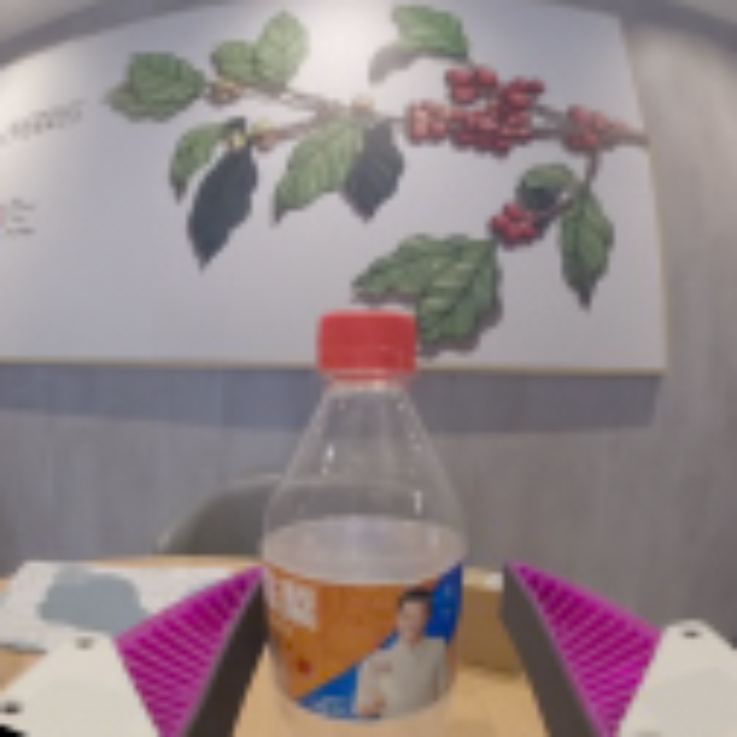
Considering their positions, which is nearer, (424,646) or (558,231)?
(424,646)

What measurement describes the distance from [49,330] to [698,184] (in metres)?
2.048

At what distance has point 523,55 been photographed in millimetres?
1259

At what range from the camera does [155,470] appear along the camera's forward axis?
1.371 meters

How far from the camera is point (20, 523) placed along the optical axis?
55.55 inches

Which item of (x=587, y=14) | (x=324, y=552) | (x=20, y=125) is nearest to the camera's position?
(x=324, y=552)

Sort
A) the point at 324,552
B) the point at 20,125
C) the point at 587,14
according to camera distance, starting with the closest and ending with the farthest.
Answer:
the point at 324,552, the point at 587,14, the point at 20,125

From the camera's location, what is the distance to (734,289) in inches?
50.10

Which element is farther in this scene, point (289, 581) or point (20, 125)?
point (20, 125)

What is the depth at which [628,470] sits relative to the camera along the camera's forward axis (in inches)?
50.60

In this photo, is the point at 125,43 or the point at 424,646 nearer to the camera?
the point at 424,646

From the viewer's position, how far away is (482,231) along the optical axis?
4.152ft

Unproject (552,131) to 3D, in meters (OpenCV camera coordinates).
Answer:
(0.508, -0.666, 1.256)

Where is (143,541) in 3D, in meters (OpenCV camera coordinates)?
(-0.684, 0.515, 1.378)

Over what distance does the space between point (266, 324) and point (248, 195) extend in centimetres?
35.4

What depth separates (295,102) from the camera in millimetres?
1286

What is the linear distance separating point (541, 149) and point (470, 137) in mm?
198

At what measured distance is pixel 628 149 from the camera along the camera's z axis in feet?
4.097

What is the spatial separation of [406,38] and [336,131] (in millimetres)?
384

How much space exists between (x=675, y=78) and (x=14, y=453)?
2.554 meters

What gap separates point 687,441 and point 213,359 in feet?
4.460

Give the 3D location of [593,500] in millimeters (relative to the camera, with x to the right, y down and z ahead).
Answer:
(621, 363, 1288)

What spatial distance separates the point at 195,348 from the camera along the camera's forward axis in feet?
4.287
